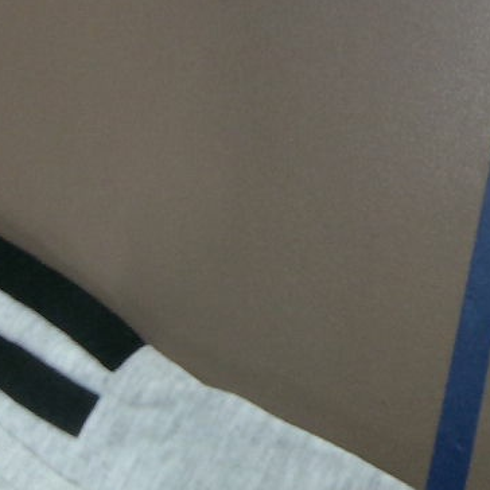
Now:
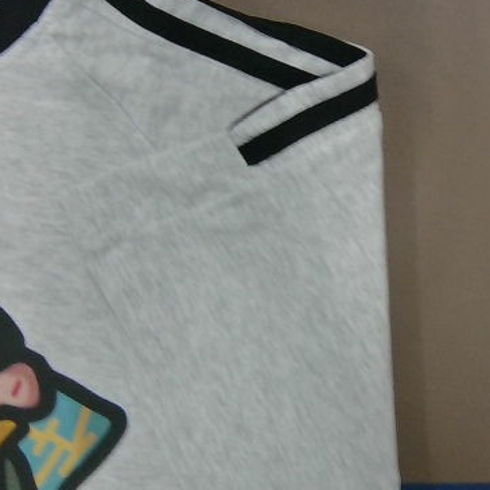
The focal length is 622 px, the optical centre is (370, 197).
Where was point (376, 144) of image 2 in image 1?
out of view
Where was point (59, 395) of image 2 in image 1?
out of view
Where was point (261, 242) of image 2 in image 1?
out of view
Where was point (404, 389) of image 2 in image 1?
out of view
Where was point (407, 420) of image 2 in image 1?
out of view
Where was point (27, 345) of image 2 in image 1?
out of view
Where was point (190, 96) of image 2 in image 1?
out of view
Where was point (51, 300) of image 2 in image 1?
out of view
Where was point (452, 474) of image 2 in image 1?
out of view
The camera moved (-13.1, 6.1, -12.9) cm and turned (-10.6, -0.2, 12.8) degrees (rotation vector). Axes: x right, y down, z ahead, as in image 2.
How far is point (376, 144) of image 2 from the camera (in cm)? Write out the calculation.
Match in image 1: out of view, so can't triangulate
Depth ≈ 28.2 cm
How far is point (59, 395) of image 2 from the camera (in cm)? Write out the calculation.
Match in image 1: out of view, so can't triangulate
Depth ≈ 30.3 cm
